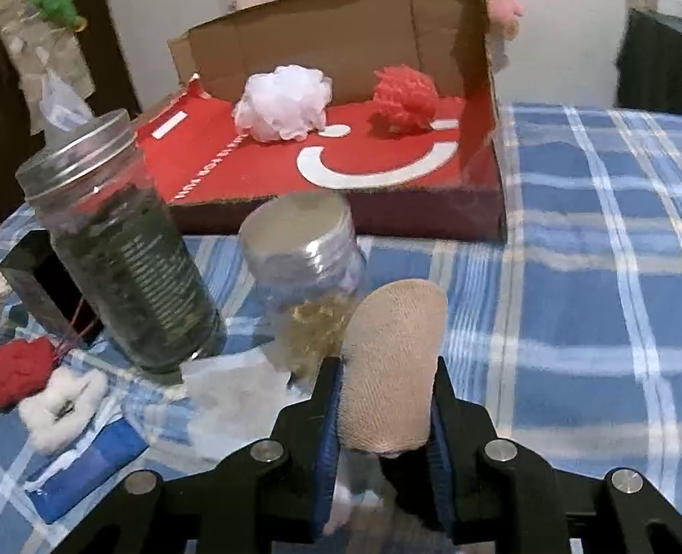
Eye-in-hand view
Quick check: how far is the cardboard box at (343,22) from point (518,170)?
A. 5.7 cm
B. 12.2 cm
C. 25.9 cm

C

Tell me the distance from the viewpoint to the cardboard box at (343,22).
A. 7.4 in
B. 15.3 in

B

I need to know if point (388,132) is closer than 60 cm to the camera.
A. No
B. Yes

B

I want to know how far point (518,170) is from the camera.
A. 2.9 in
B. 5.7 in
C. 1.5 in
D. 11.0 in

D

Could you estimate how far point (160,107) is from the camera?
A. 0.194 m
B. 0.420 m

B

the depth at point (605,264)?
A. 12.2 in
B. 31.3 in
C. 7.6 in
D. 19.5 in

C

